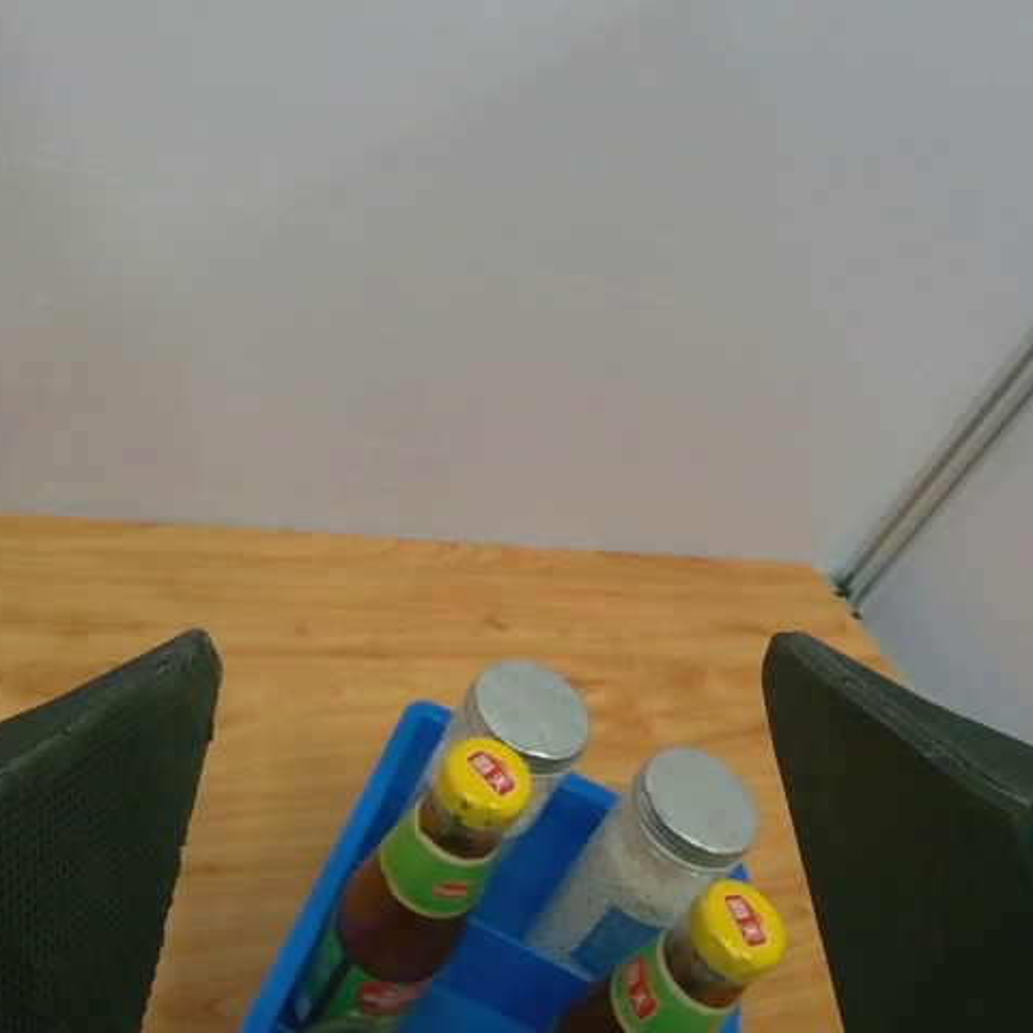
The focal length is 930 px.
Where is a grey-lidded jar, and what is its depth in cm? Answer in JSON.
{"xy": [670, 840], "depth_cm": 39.6}
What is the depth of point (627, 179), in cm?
58.0
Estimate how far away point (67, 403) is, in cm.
55.6
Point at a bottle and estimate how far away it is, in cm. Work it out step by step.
Position in the image: (392, 935)
Edges: (360, 865), (466, 918)
Span in the image = sqrt((466 - 360)^2 + (918 - 865)^2) = 119 px
Physical span ≈ 4.5 cm
Distance = focal length * physical span / span in the image = 930 * 4.5 / 119 = 35.2 cm
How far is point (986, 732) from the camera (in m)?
0.102
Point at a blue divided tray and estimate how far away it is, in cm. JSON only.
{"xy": [562, 833], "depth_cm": 50.0}
